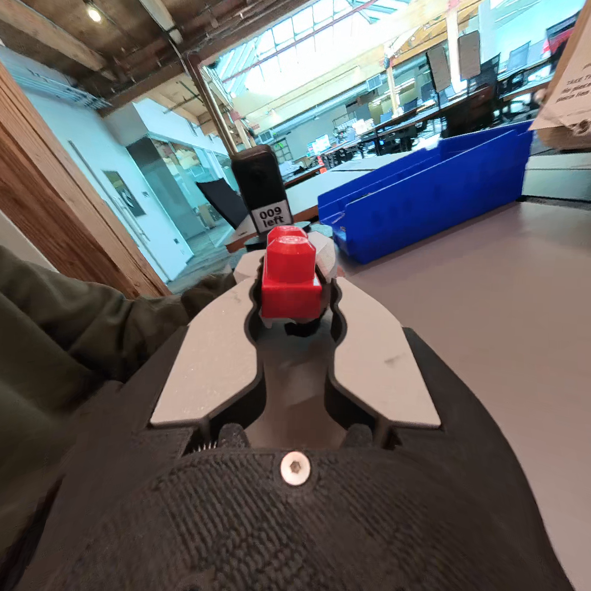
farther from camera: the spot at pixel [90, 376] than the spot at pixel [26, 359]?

yes

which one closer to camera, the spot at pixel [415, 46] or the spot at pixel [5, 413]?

spot at pixel [5, 413]

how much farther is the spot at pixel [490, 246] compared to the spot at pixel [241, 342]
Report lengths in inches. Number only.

8.9

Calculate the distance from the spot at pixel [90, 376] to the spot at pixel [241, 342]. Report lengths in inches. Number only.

13.7

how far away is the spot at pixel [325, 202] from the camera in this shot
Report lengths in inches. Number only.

21.4

